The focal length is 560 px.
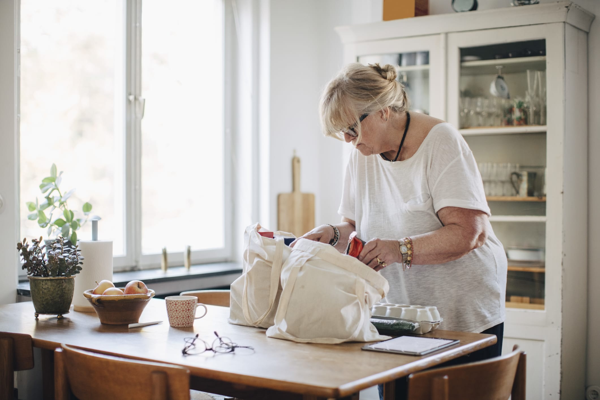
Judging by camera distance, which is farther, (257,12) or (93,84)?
(257,12)

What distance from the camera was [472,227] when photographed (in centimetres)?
149

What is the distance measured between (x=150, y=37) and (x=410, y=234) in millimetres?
1853

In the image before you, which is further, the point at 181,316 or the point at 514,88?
the point at 514,88

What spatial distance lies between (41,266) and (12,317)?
163mm

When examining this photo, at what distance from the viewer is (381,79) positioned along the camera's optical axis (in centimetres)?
157

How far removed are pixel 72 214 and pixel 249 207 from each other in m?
1.26

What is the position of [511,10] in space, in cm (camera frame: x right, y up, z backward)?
(100, 90, -265)

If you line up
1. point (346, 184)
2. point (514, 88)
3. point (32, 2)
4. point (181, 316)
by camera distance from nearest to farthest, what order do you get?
point (181, 316) < point (346, 184) < point (32, 2) < point (514, 88)

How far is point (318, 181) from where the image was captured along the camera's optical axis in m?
3.53

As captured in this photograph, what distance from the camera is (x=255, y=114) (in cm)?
320

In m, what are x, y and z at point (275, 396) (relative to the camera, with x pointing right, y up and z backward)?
(-0.06, -0.46, -1.30)

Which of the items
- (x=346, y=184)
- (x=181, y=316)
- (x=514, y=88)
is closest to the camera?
(x=181, y=316)

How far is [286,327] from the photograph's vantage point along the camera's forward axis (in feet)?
4.19

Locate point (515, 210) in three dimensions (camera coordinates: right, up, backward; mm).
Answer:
(1069, -51, -2787)

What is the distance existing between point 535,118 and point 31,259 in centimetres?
228

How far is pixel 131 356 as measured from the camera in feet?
3.84

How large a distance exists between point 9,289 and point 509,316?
2.16 m

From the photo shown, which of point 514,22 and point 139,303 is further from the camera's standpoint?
point 514,22

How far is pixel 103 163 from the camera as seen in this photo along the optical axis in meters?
2.62

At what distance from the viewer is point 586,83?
2785 mm

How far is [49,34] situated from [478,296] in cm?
201

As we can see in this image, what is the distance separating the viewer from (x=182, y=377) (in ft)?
3.25
